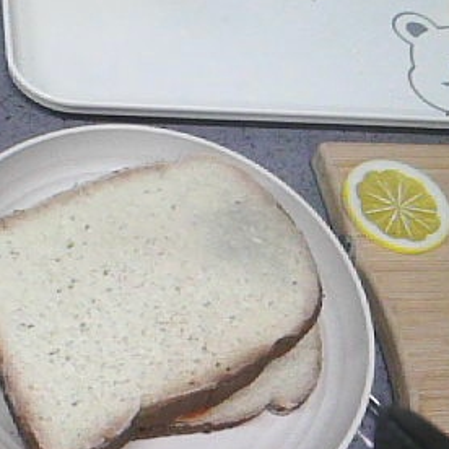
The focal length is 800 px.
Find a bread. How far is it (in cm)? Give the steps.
Pixel: (124, 303)
Opposite edges: (86, 184), (198, 410)
Apparent size = √((198 − 86)² + (410 − 184)²) = 252 px
Actual size ≈ 10.4 cm
Distance = focal length × actual size / apparent size = 800 × 10.4 / 252 = 33.0 cm
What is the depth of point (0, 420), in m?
0.314
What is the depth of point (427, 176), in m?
0.430
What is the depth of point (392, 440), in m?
0.102
